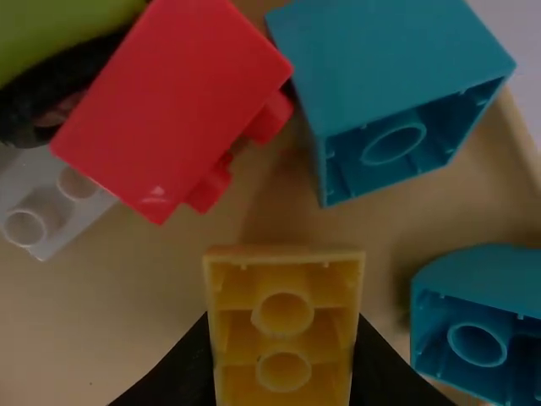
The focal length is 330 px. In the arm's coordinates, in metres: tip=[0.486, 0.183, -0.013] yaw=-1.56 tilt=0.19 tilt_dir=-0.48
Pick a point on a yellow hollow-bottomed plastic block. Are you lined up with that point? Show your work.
Yellow hollow-bottomed plastic block: pixel (282, 337)
Where the gripper would land: (279, 326)
Error right in the image ≈ -0.001 m
Error up in the image ≈ 0.010 m (as if seen from straight overhead; perspective puts the point's pixel below the landing spot)
Image right, in the arm's axes = (cos(yaw), sin(yaw)) = (cos(-1.56), sin(-1.56)) = (0.011, -1.000)
Image up, in the arm's axes = (-sin(yaw), cos(yaw)) = (1.000, 0.011)
Move = error right · image right + error up · image up = -0.001 · (0.011, -1.000) + 0.010 · (1.000, 0.011) = (0.010, 0.001) m
New position = tip + move = (0.486, 0.183) + (0.010, 0.001) = (0.496, 0.184) m
Length of the move = √(0.010² + 0.001²) = 0.010 m
Lined up (within 0.02 m)? 0.010 < 0.02, so yes
